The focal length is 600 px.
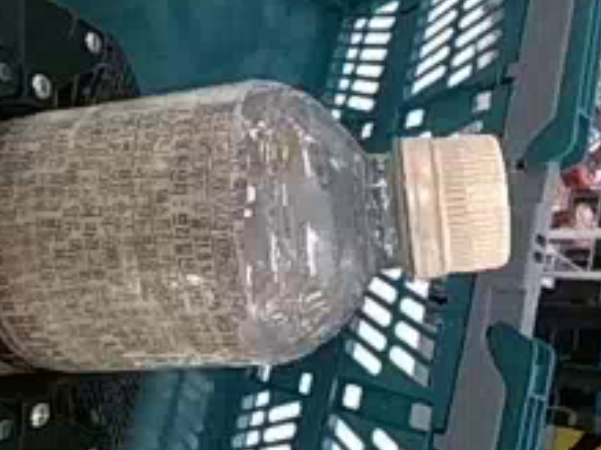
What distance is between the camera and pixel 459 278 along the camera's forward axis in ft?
0.950

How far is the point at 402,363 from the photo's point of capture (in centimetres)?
30.4

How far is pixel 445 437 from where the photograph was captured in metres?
0.262

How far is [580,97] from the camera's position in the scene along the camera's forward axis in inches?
10.56

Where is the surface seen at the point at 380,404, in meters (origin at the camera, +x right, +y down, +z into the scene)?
(0.043, 0.096, 0.313)

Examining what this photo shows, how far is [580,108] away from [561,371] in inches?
56.54

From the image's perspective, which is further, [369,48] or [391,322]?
[369,48]

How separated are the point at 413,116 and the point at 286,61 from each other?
140 mm

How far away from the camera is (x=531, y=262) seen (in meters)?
0.260

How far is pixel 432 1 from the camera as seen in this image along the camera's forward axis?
38.8 centimetres

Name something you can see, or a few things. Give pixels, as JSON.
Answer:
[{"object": "pale-cap bottle", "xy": [303, 231]}]

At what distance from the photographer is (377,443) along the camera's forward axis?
301 mm

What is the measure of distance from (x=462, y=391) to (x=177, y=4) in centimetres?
32.0

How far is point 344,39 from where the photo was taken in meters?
0.472

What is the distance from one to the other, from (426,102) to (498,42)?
5.5cm

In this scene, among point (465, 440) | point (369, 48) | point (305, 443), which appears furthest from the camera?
point (369, 48)

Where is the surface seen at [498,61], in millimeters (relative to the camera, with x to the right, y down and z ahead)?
(108, -89, 317)

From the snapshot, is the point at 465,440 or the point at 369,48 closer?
the point at 465,440
